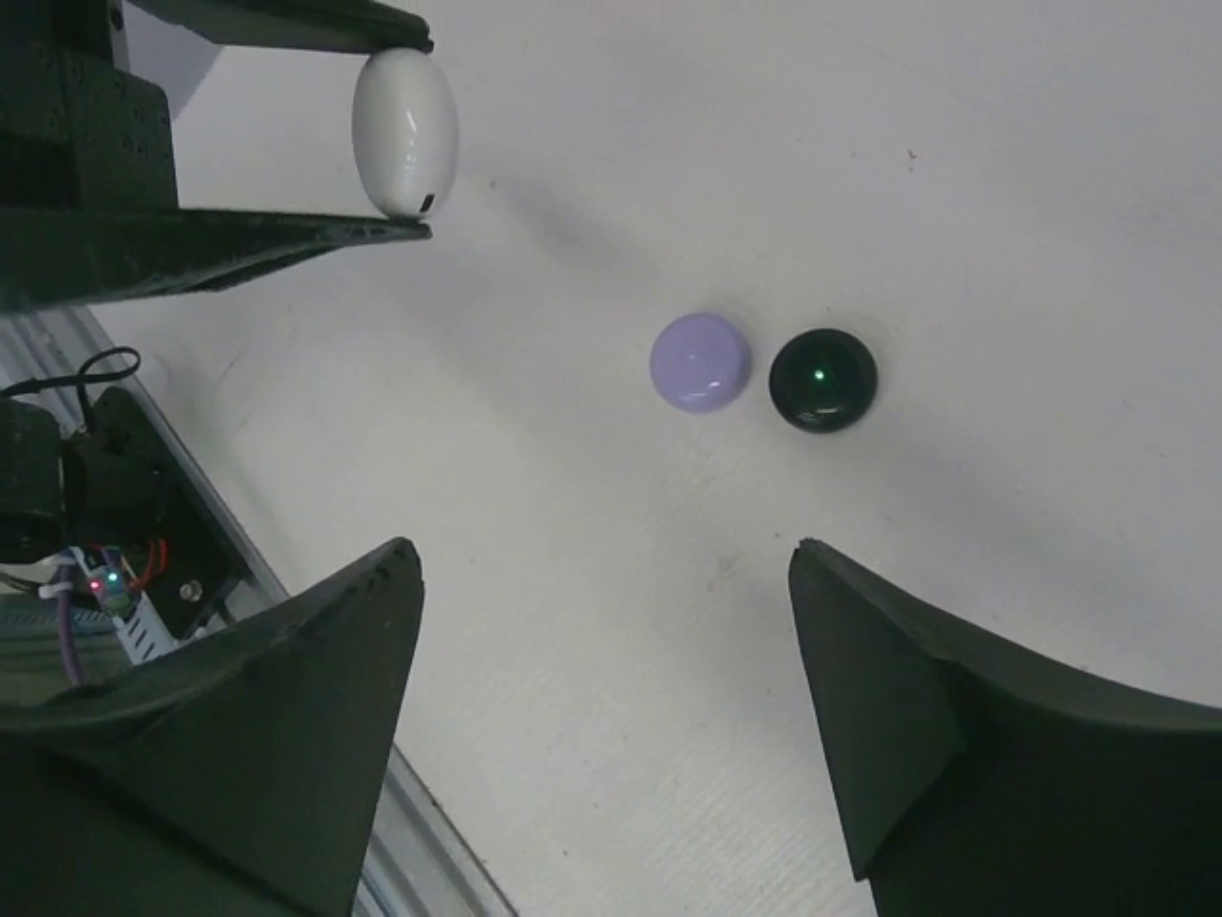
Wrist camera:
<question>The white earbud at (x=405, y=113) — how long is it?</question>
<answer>5 centimetres</answer>
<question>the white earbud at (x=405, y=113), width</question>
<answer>3 centimetres</answer>
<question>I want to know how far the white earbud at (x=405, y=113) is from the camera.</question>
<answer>21 centimetres</answer>
